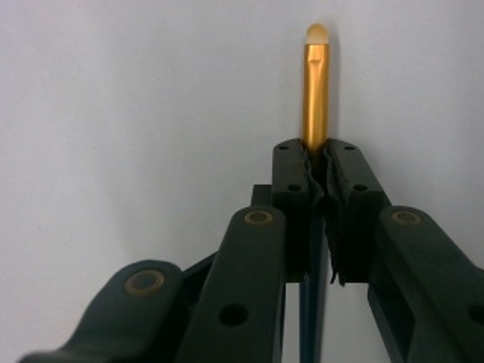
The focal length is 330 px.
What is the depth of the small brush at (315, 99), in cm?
9.6
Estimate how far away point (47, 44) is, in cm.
10.9
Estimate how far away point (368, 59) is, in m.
0.10
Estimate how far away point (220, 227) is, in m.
0.12
